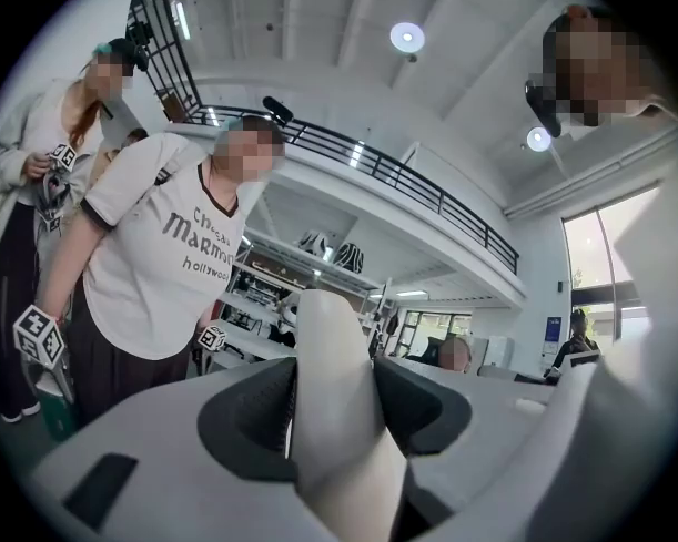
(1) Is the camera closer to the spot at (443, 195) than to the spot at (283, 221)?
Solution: yes
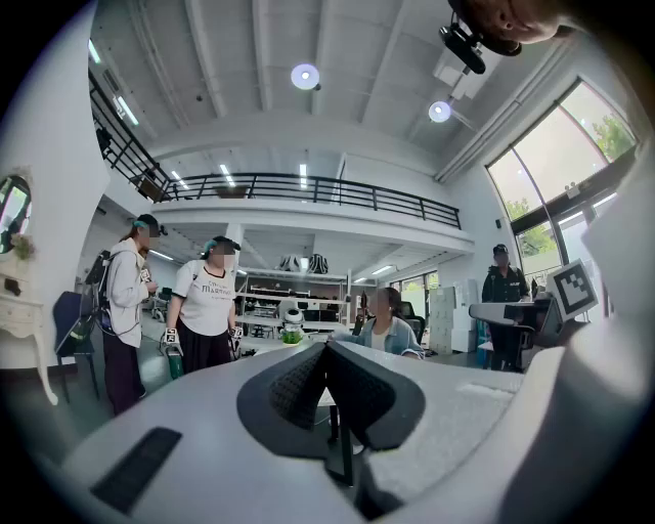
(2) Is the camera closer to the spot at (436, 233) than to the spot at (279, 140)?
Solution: yes
